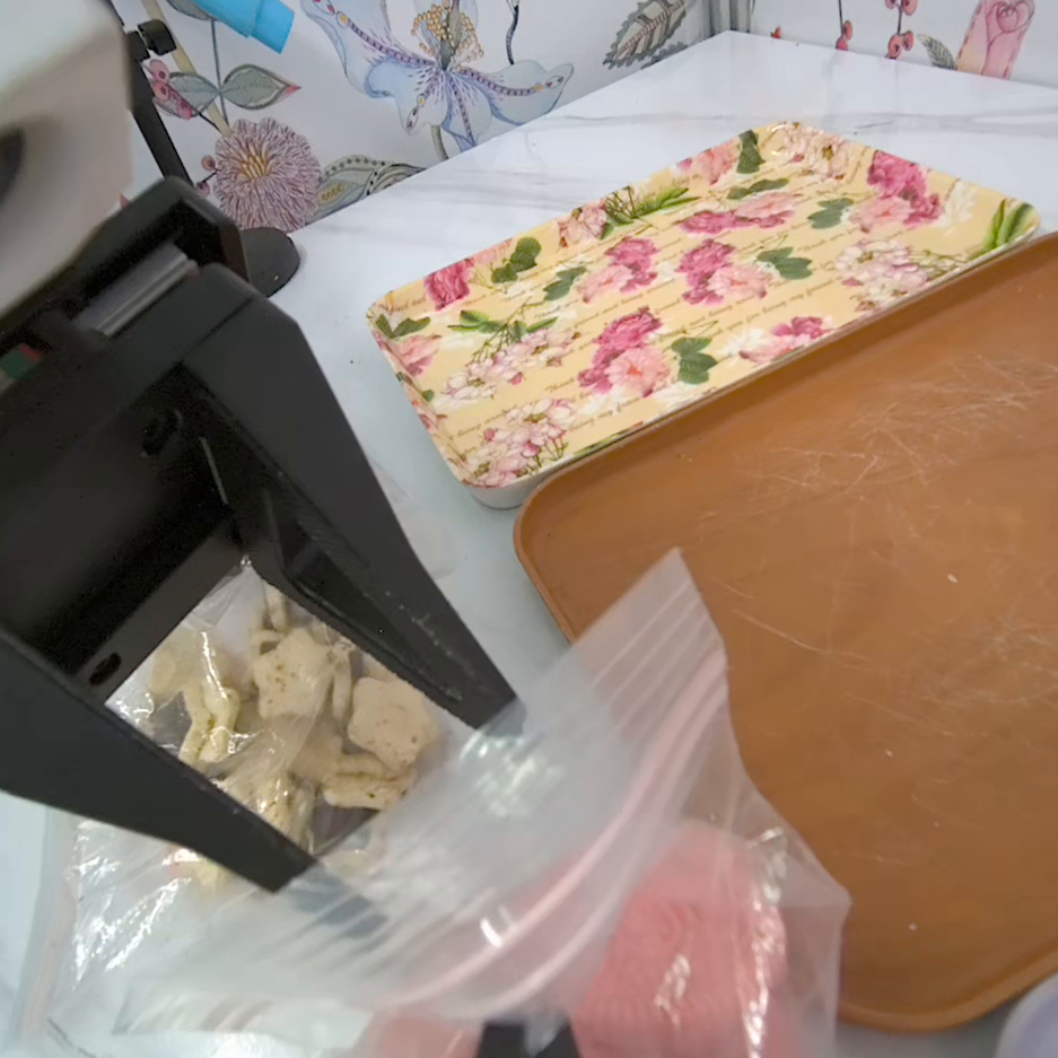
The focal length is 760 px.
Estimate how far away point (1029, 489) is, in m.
0.27
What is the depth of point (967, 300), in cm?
33.8
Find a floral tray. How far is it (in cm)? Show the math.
Position in the image: (553, 341)
Opposite edges: (420, 416), (905, 160)
Span in the image = sqrt((905 - 420)**2 + (416 - 160)**2) = 548 px
Actual span ~ 29.9 cm
Depth = focal length * actual span / span in the image = 760 * 29.9 / 548 = 41.5 cm
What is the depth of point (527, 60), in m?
0.67
